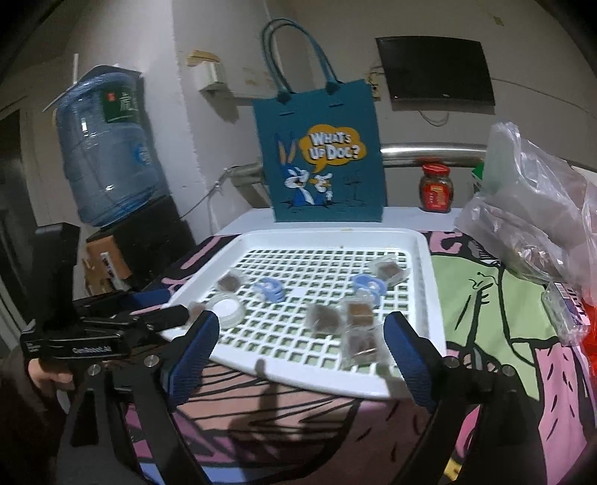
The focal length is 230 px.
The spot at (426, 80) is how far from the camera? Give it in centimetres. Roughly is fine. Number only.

97

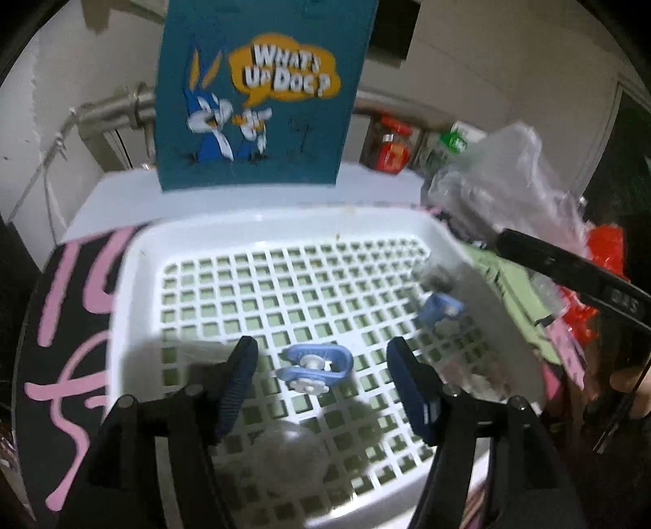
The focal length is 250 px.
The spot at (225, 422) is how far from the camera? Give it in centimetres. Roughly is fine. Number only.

7

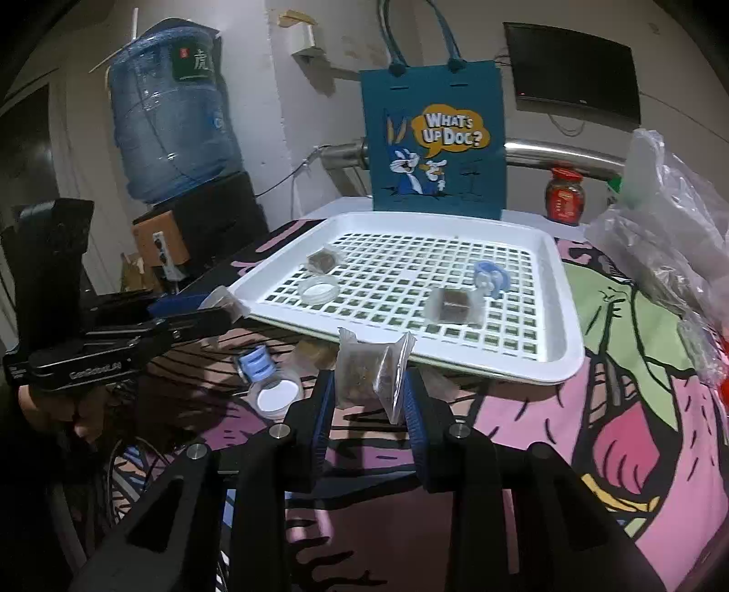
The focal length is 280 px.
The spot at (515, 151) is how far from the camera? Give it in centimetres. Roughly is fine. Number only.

44

